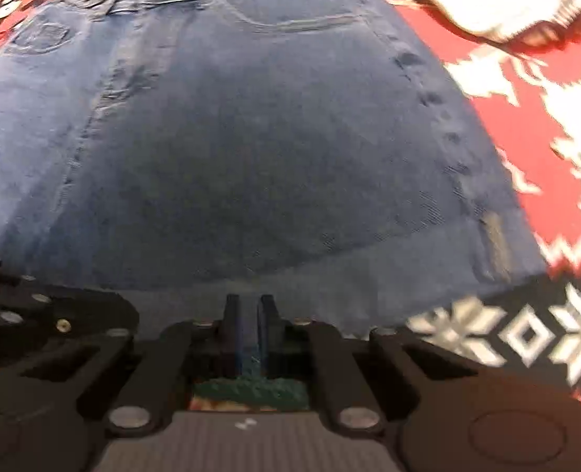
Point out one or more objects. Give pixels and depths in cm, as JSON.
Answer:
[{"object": "skirt", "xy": [234, 136], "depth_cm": 22.7}, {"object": "red patterned tablecloth", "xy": [574, 115], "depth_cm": 22.5}]

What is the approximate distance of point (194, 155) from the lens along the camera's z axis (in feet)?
0.73

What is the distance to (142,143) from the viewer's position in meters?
0.23

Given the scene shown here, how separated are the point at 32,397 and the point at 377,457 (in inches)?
2.23

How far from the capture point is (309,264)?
7.77 inches

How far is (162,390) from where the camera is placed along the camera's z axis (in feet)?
0.21

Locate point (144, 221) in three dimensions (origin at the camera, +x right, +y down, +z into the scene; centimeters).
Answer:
(-8.3, -0.8, 21.1)

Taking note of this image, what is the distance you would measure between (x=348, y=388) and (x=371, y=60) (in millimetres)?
233

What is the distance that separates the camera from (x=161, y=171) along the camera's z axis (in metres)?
0.22

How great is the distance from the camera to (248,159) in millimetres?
221

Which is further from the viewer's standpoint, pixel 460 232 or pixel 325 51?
pixel 325 51

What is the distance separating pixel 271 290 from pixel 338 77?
14.3 centimetres

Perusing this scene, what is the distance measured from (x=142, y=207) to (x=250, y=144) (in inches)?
2.88

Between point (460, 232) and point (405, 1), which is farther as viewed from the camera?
point (405, 1)

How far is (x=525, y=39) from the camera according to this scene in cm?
24.7

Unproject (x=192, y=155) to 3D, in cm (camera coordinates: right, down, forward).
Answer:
(-5.8, -4.8, 22.5)

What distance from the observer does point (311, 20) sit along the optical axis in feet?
0.86

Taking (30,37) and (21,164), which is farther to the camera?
(30,37)
